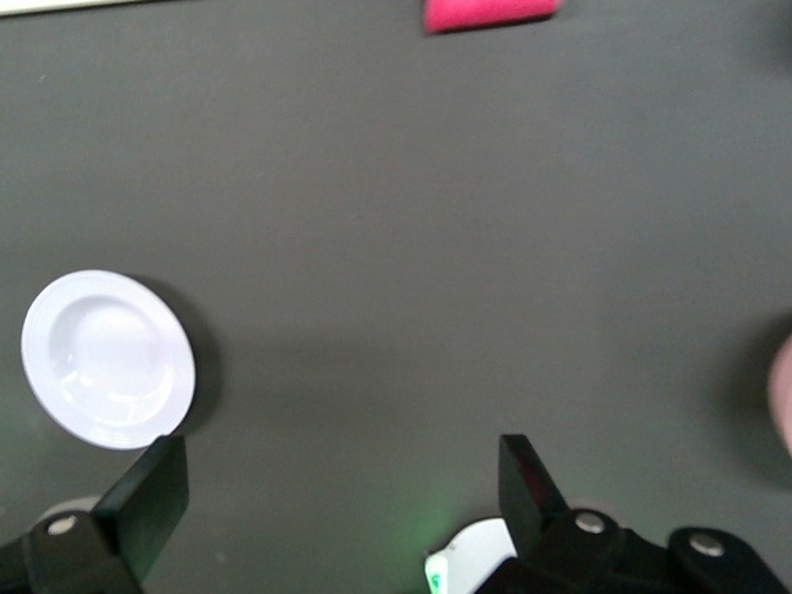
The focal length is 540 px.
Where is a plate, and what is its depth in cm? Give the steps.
Pixel: (105, 346)
Edge pixels: (41, 293), (175, 428)
Apparent span = sqrt((175 - 41)**2 + (428 - 293)**2) = 190 px
True span ~ 22.1 cm
Depth = focal length * true span / apparent span = 540 * 22.1 / 190 = 62.8 cm
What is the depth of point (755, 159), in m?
0.492
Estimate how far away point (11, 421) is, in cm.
70.6
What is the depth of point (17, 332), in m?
0.673
